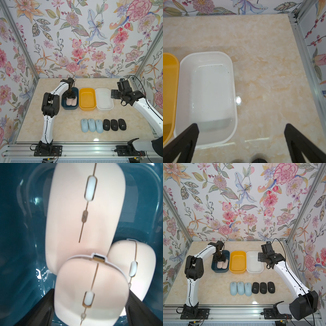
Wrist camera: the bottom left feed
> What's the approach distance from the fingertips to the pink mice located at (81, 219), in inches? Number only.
0.3
